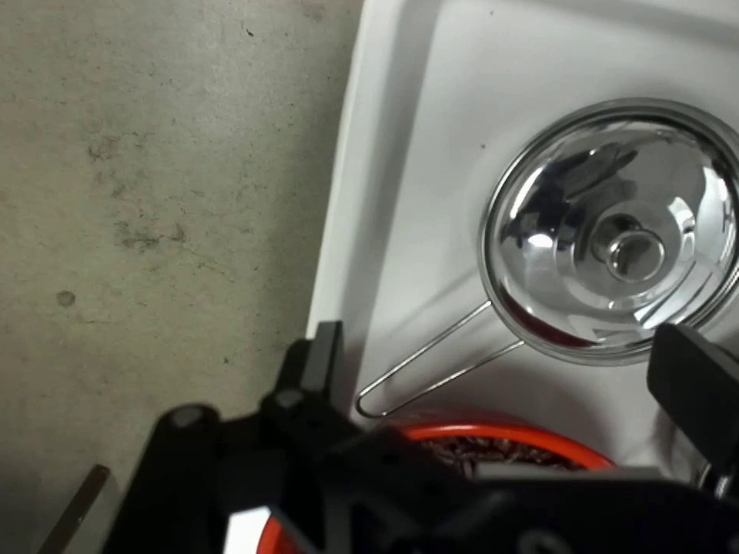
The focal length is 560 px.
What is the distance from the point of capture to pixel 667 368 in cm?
14.9

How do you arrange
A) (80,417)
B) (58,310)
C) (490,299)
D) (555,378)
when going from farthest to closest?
(80,417) → (58,310) → (555,378) → (490,299)

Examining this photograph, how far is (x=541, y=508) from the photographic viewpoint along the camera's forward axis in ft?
0.290

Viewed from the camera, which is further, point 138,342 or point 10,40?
point 138,342

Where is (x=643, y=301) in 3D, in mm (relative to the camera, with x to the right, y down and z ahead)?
(97, 9, 198)

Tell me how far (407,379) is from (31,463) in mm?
1330

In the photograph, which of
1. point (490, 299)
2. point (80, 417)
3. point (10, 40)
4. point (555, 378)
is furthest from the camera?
point (80, 417)

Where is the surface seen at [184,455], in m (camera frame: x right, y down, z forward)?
(-0.032, 0.031, 0.100)

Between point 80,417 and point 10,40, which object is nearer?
point 10,40

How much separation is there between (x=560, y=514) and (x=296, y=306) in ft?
3.332

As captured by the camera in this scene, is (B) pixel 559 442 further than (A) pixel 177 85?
No

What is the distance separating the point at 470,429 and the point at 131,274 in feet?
3.293

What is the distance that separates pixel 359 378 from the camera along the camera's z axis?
0.246m

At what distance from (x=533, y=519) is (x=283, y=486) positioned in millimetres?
57

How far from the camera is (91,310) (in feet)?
3.675

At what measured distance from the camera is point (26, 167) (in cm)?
103.5

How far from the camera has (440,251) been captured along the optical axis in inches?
8.81

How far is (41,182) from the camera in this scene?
1.043 m

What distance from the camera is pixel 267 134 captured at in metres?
0.980

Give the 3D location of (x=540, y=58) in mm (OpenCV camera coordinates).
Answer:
(60, -76, 196)

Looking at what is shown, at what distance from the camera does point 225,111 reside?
973mm

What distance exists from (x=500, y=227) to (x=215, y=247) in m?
0.925

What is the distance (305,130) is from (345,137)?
81.6 cm
